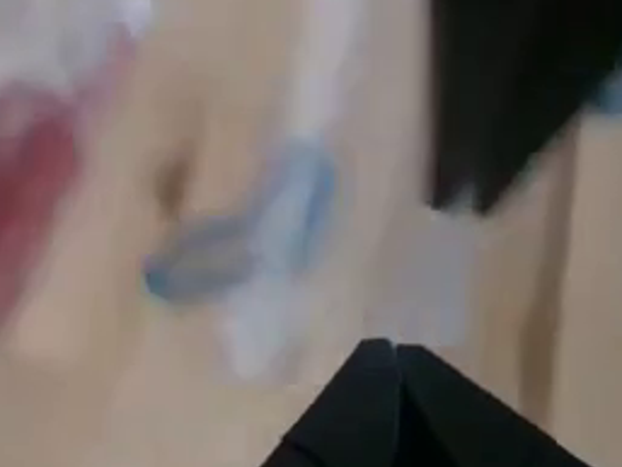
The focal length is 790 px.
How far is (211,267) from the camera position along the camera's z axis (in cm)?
26.3

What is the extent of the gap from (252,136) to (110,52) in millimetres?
74

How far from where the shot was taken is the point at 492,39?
0.10 metres

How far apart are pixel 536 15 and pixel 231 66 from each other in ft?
0.70

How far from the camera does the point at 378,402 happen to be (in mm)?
83

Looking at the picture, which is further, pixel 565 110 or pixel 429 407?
pixel 565 110

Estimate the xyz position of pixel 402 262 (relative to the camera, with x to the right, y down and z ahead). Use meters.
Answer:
(0.030, 0.009, 0.252)

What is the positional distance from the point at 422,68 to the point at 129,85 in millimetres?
111

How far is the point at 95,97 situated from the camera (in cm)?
30.3

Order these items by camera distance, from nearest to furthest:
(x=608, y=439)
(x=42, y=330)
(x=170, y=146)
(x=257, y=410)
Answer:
(x=608, y=439), (x=257, y=410), (x=42, y=330), (x=170, y=146)

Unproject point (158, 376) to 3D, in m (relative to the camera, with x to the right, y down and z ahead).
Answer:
(-0.048, 0.045, 0.250)

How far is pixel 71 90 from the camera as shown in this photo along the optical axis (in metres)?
0.31

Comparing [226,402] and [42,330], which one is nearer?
[226,402]

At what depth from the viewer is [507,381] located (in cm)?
23.0

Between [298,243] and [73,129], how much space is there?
102 mm

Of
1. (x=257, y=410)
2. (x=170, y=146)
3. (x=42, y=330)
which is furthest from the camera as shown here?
(x=170, y=146)

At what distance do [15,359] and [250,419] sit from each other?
0.275 ft

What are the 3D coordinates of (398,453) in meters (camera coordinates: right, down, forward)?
(0.008, 0.021, 0.074)

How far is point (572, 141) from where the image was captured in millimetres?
260

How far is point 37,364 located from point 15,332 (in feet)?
0.05

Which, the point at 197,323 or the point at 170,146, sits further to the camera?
the point at 170,146

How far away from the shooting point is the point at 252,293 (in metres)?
0.26

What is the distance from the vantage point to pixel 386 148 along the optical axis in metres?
0.27
